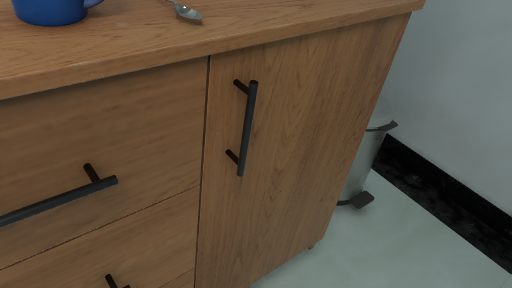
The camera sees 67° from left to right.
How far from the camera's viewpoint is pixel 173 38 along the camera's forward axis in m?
0.44

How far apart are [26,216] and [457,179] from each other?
4.778 ft

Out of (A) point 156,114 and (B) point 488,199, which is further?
(B) point 488,199

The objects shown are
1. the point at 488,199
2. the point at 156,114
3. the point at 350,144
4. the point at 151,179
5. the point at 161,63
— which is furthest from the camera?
the point at 488,199

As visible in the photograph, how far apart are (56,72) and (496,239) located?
1.50 metres

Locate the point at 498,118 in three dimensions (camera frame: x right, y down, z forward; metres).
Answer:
(0.802, -0.084, 1.274)

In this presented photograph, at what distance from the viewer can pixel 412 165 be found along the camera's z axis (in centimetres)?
158.0

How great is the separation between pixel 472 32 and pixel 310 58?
91.7cm

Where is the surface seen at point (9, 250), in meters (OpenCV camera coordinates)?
(-0.294, 0.127, 0.460)

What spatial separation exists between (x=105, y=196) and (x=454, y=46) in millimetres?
1255

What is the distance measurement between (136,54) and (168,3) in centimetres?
15.2

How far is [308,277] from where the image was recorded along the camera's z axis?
1.14 metres

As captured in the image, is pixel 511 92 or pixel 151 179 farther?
pixel 511 92

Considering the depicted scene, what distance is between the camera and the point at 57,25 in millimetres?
419

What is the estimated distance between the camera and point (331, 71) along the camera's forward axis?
676mm

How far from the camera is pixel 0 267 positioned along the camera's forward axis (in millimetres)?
466

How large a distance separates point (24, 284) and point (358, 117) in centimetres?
67.5

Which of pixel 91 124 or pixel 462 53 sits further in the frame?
pixel 462 53

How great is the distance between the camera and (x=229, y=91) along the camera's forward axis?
1.778 feet

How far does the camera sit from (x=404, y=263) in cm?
122.7

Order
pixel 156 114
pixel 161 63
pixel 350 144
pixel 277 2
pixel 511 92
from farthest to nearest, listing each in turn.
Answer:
pixel 511 92 > pixel 350 144 > pixel 277 2 > pixel 156 114 > pixel 161 63

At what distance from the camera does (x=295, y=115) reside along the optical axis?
26.92 inches

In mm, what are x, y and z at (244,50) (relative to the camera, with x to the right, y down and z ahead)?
(-15, -125, 515)
